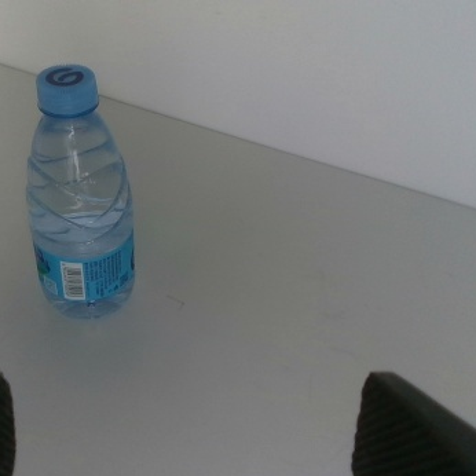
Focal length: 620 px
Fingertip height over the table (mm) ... 224
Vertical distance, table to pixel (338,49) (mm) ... 108
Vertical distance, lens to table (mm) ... 327
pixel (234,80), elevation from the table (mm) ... 57
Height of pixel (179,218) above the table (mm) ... 0
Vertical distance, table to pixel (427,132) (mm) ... 57
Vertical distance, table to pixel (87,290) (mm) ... 35
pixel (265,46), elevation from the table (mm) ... 96
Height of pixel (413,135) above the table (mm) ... 51
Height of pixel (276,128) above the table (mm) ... 21
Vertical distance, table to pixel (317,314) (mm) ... 0
